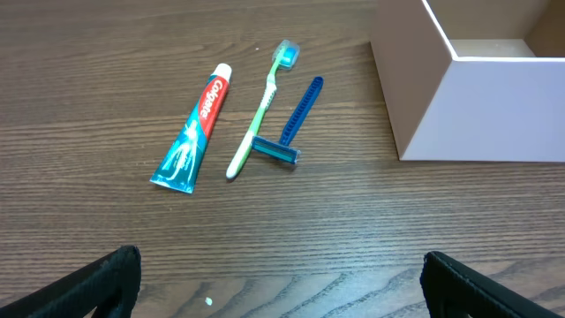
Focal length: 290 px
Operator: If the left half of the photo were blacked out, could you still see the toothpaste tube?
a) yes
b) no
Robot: b
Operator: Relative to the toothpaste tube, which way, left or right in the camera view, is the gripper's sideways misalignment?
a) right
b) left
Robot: a
